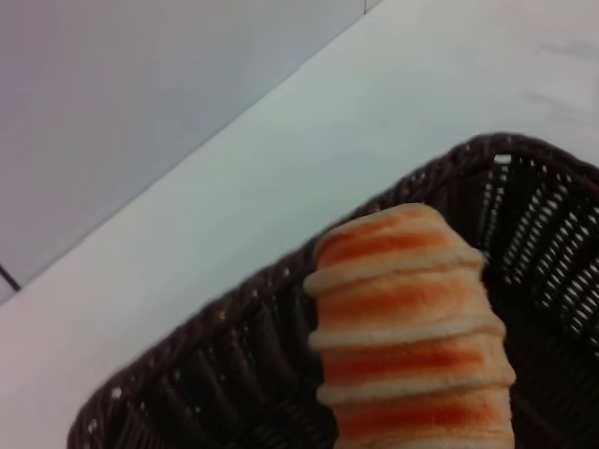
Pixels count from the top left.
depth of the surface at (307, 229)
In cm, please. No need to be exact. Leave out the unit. 47
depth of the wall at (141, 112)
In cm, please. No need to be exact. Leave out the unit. 46
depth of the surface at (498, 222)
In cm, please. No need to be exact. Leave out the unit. 38
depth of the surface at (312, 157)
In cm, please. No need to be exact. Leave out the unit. 52
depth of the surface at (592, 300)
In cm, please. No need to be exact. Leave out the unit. 35
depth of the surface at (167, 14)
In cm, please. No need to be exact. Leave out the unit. 43
